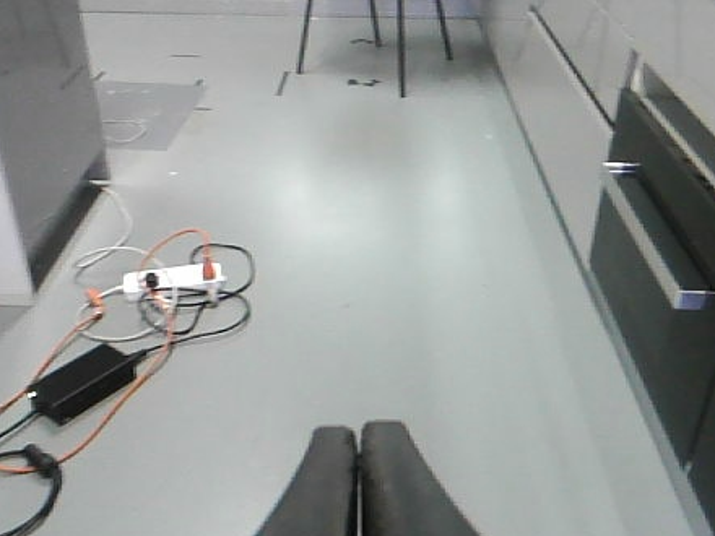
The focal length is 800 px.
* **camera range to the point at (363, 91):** 3.1m
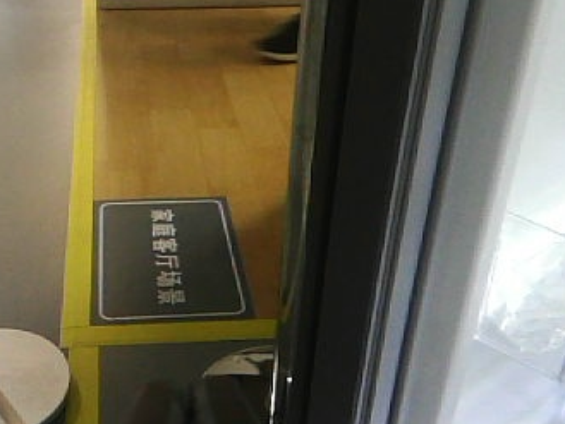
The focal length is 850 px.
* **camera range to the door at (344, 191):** 0.5m
